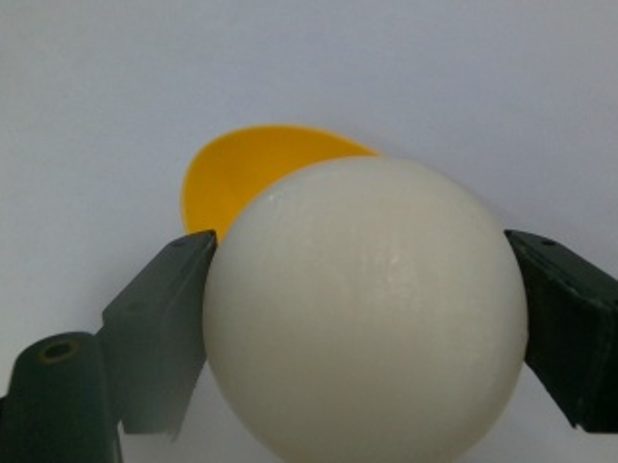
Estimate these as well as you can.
Query: Looking at this photo, what's the depth of the spot at (257, 95)? Answer in inches. Digits only.
Result: 9.5
Query: Checking: how far is the spot at (153, 74) from my camera right now? Answer in inches. Digits only.
Result: 10.2
Query: Which has the larger depth value, the spot at (37, 272) or the spot at (543, 365)?
Result: spot at (37, 272)
Query: Tell me how far into the scene the spot at (232, 105) sits, measured from the camera. Answer in inches. Digits only.
Result: 9.5
Query: Tell me how far into the scene the spot at (136, 193) sits, measured from the camera. Answer in inches. Digits only.
Result: 9.0
Query: Can you measure the spot at (543, 365) to the spot at (37, 272)? Answer in inches. Digits only.
Result: 9.1
Query: I'd like the distance from the camera to the spot at (112, 257). Answer in inches. Digits only.
Result: 8.5
